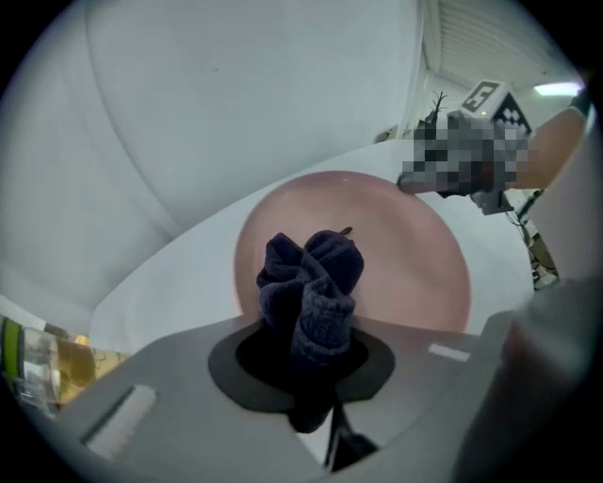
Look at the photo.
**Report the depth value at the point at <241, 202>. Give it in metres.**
0.211 meters or so.

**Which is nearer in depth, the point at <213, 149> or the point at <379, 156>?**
The point at <213, 149> is nearer the lens.

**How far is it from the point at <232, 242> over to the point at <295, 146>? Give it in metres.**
About 0.313 meters, straight-line.

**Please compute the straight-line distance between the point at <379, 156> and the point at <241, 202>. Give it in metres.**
0.396 meters

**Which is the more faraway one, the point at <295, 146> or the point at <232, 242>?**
the point at <295, 146>

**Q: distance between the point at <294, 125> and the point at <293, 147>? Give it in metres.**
About 0.056 meters.

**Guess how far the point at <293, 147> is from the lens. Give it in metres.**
Somewhere near 0.338 meters.

